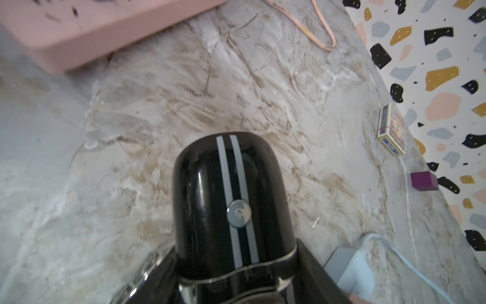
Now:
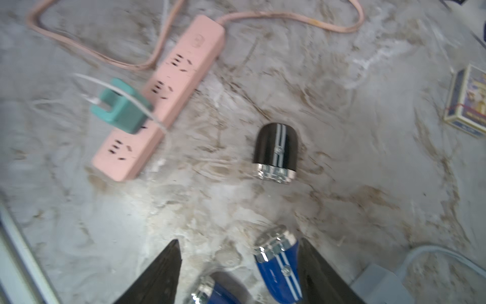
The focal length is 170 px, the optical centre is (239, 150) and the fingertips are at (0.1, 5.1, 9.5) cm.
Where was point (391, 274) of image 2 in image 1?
[358, 253]
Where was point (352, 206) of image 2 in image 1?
[324, 189]
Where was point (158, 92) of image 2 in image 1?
out of view
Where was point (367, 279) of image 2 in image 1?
[337, 260]
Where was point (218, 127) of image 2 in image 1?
[208, 72]
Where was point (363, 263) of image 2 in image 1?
[332, 246]
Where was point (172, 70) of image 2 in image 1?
out of view
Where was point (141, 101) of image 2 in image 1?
out of view
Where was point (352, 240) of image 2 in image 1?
[324, 222]
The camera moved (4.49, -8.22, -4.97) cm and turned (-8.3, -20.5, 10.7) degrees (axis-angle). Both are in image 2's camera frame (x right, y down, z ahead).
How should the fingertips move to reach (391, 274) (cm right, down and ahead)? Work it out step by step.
Match in image 1: (358, 253)
Lens distortion: small
Without the rotation = (358, 253) rotated by (8.3, 20.5, -10.7) degrees = (492, 221)
Disparity in x = 492 - 391 = 101 px
Pixels from centre = 492 - 239 = 253 px
Depth = (focal length * move right - pixels from centre * move ahead) / disparity = (170 * 4.49 - 253 * (-4.97)) / 101 = (763.3 - (-1257.41)) / 101 = 2020.71 / 101 = 20.0 cm
Right of the camera ≈ 17.9 cm
Down from the camera ≈ 13.6 cm
Offset = (right, down, depth) - fingertips = (17.9, 13.6, 20.0) - (0.1, 5.1, 9.5) = (17.8, 8.5, 10.5) cm
Between the fingers? no
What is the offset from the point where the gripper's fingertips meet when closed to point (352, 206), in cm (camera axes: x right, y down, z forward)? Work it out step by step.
Match in image 1: (324, 189)
Lens distortion: small
Without the rotation = (324, 189) rotated by (8.3, 20.5, -10.7) degrees = (424, 144)
Disparity in x = 424 - 352 = 72 px
Pixels from centre = 424 - 239 = 185 px
Depth = (focal length * move right - pixels from centre * move ahead) / disparity = (170 * 4.49 - 185 * (-4.97)) / 72 = (763.3 - (-919.45)) / 72 = 1682.75 / 72 = 23.4 cm
Right of the camera ≈ 15.7 cm
Down from the camera ≈ 7.1 cm
Offset = (right, down, depth) - fingertips = (15.7, 7.1, 23.4) - (0.1, 5.1, 9.5) = (15.6, 2.0, 13.9) cm
Between the fingers? no
